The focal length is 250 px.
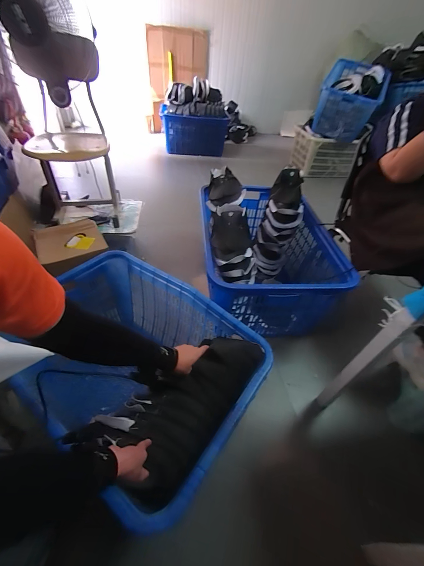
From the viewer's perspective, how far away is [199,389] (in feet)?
2.345

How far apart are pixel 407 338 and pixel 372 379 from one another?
0.881 feet

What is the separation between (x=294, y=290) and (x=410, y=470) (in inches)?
26.82

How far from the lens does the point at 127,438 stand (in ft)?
2.006

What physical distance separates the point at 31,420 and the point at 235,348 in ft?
2.052

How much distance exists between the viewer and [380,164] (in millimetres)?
948

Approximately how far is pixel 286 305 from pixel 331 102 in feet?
7.157

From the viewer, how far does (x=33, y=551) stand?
35.4cm

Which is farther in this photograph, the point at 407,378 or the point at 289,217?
the point at 289,217

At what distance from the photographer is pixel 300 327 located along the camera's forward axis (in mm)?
1230

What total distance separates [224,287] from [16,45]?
127.2 cm

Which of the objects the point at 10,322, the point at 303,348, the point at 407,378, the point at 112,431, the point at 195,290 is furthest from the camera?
the point at 303,348

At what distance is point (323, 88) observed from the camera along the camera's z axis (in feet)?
7.135

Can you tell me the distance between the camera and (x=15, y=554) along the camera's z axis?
343 millimetres

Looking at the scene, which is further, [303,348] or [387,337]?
[303,348]

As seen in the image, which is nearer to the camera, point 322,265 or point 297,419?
point 297,419

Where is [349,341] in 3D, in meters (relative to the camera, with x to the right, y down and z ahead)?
(0.631, 0.270, 1.151)

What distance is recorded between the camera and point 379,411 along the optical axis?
38.58 inches

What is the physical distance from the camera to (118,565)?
76.5 cm

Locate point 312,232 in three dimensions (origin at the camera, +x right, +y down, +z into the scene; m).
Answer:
(0.513, -0.259, 1.288)

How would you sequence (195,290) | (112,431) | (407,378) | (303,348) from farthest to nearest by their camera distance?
(303,348) → (407,378) → (195,290) → (112,431)

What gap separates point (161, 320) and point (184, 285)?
275 millimetres

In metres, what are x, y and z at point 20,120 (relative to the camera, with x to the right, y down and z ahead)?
(-1.544, -1.306, 2.046)
